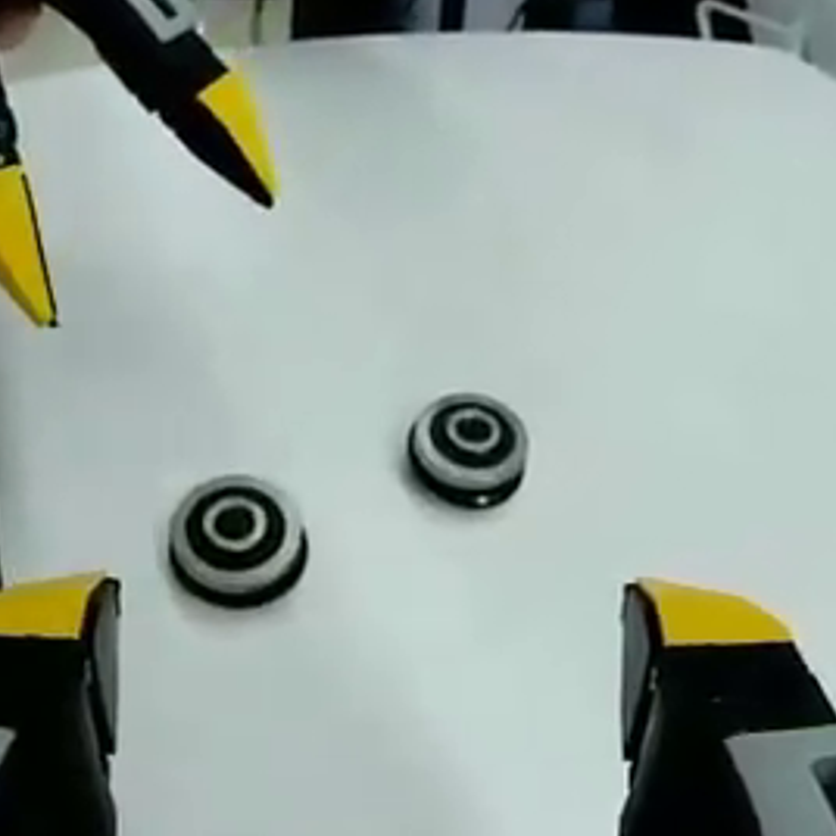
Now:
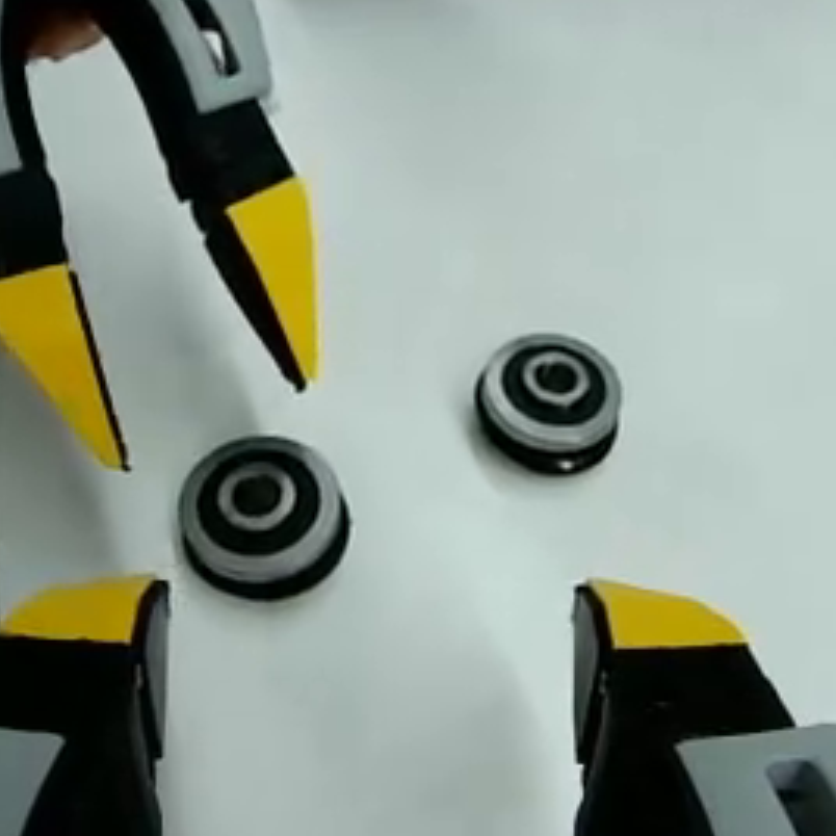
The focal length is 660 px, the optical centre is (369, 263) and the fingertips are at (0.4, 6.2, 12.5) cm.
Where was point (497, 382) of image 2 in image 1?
[425, 432]
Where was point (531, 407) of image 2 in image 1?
[454, 453]
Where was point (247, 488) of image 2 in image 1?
[227, 516]
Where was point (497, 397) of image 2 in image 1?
[425, 445]
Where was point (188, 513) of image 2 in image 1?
[177, 533]
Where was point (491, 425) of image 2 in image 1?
[419, 467]
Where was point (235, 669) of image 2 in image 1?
[201, 670]
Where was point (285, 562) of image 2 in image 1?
[255, 577]
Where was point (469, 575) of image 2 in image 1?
[403, 589]
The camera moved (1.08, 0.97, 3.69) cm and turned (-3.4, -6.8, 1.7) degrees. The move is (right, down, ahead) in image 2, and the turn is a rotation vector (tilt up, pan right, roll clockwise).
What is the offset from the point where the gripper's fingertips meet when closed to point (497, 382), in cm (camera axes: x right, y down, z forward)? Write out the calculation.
Same point in image 1: (425, 432)
Lens distortion: small
Corrected for the turn = (425, 432) rotated by (3.4, 6.8, -1.7) degrees = (508, 391)
Parallax in x = 508 - 497 = 11 px
Pixels from centre = 508 - 369 = 139 px
Depth = (focal length * move right - pixels from centre * move ahead) / parallax = (660 * 1.08 - 139 * 3.69) / 11 = (712.8 - 512.91) / 11 = 199.89 / 11 = 18.2 cm
Right of the camera = (x - centre x) * depth / focal length = (497 - 369) * 18.2 / 660 = 3.5 cm
Down from the camera = (y - centre y) * depth / focal length = (382 - 263) * 18.2 / 660 = 3.3 cm
Offset = (right, down, depth) - fingertips = (3.5, 3.3, 18.2) - (0.4, 6.2, 12.5) = (3.1, -2.9, 5.7) cm
Would the fingertips close on that exact spot? no
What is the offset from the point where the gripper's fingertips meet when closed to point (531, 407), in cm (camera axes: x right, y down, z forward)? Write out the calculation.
Same point in image 1: (454, 453)
Lens distortion: small
Corrected for the turn = (454, 453) rotated by (3.4, 6.8, -1.7) degrees = (538, 411)
Parallax in x = 538 - 531 = 7 px, too small to triangulate
Depth by eye ~ 17.6 cm
Right of the camera ~ 4.5 cm
Down from the camera ~ 4.0 cm
Offset = (right, down, depth) - fingertips = (4.5, 4.0, 17.6) - (0.4, 6.2, 12.5) = (4.1, -2.2, 5.1) cm
Would the fingertips close on that exact spot? no
